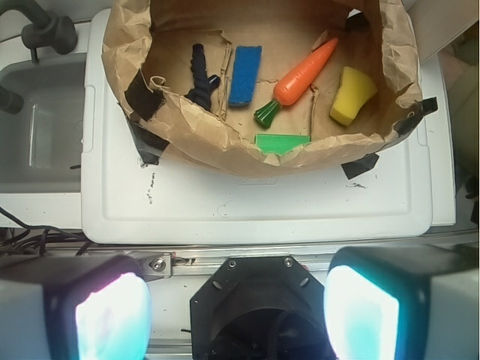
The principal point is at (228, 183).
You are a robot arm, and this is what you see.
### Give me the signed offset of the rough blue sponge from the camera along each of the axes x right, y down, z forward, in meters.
(0.022, -0.141, 0.268)

